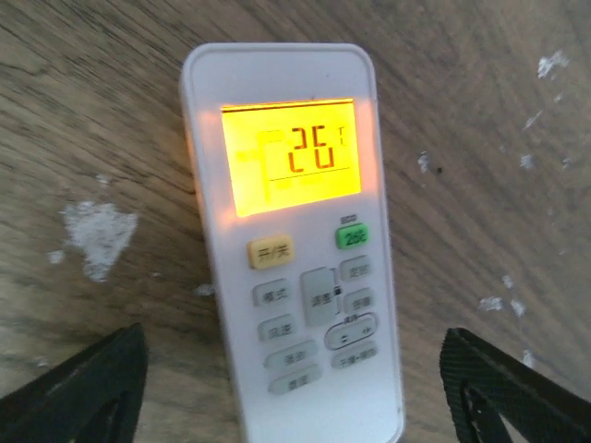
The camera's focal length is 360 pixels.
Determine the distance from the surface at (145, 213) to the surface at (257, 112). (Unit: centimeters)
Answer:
4.1 centimeters
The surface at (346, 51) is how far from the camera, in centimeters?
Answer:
10.0 centimeters
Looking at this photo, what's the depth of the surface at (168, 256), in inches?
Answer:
4.0 inches
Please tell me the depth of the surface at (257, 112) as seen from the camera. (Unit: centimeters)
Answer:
9.1 centimeters
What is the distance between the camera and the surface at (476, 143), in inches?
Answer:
5.9 inches
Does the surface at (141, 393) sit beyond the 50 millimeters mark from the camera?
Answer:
yes
